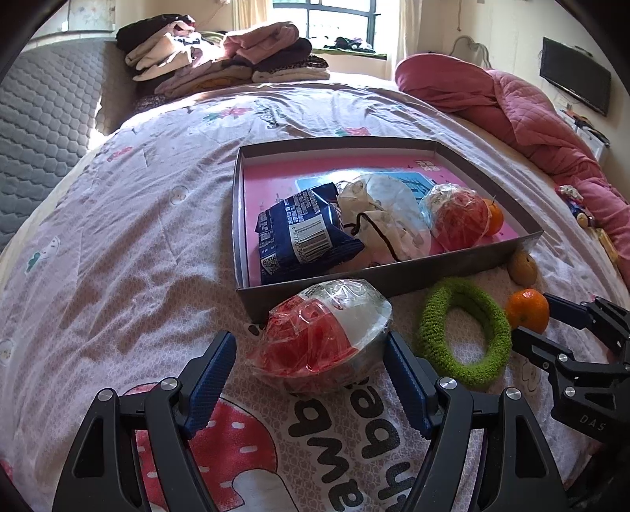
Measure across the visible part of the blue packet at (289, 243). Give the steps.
Real size ~ 5.4 cm
Edges: (260, 257), (340, 219)
Apparent size = sqrt((340 - 260)**2 + (257 - 219)**2) = 89 px
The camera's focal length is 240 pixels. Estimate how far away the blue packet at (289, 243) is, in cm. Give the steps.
Distance = focal length * real size / apparent size = 240 * 5.4 / 89 = 14.6 cm
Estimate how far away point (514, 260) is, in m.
0.165
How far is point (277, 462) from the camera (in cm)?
9.1
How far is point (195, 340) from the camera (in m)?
0.140
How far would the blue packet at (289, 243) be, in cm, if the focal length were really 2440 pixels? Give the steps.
Distance = focal length * real size / apparent size = 2440 * 5.4 / 89 = 148.0 cm
